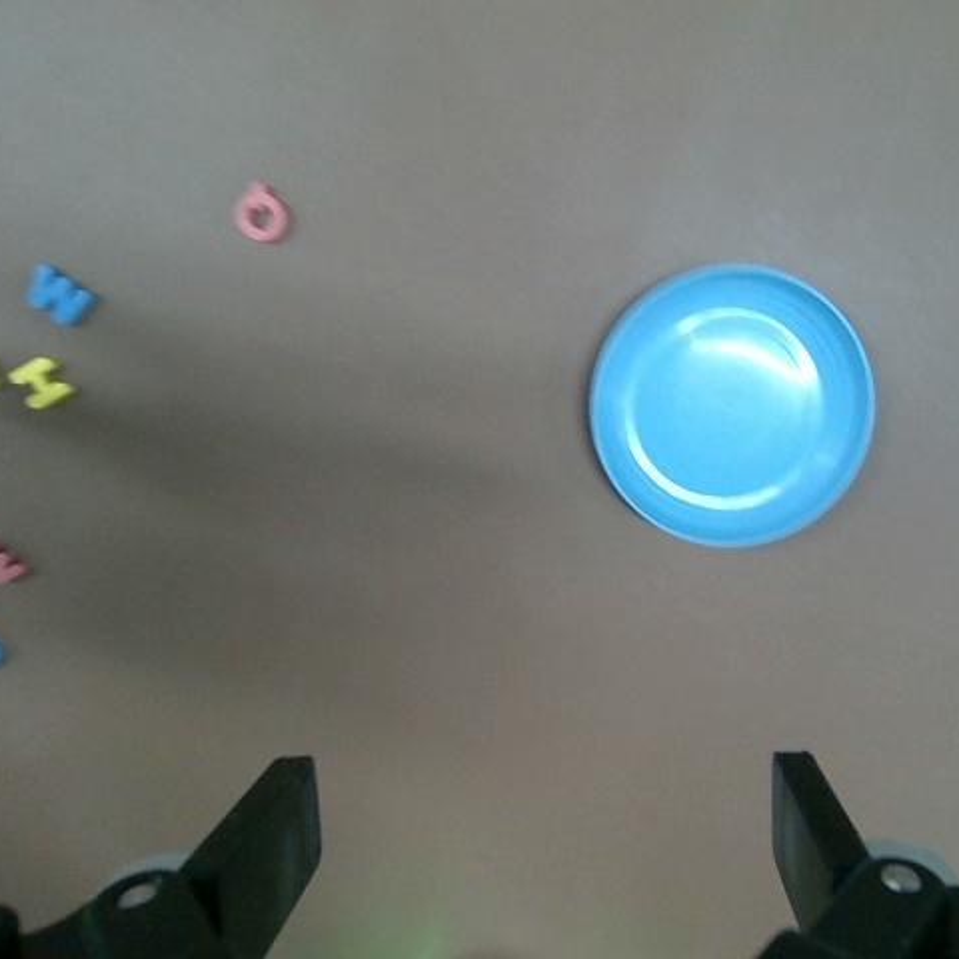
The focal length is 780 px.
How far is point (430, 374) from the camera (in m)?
0.568
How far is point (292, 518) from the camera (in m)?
0.593
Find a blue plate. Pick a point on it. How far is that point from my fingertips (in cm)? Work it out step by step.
Where the fingertips would meet: at (546, 764), depth: about 16.4 cm
Blue plate: at (732, 404), depth: about 56.3 cm
Ahead = object depth - fingertip depth = 56.3 - 16.4 = 39.9 cm
Right of the fingertips: about 10.9 cm
Down from the fingertips: about -11.7 cm
Total distance = sqrt(ahead^2 + right^2 + down^2) = sqrt(39.9^2 + 10.9^2 + (-11.7)^2) = 43.0 cm
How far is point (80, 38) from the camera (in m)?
0.525
